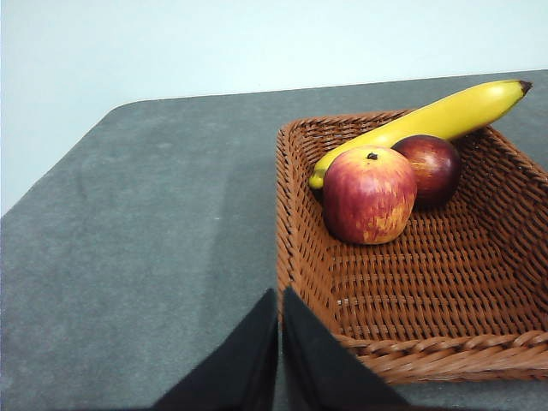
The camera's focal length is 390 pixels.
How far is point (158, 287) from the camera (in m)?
0.296
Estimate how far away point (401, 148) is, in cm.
32.6
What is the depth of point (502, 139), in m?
0.329
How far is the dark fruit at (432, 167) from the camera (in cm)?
32.2
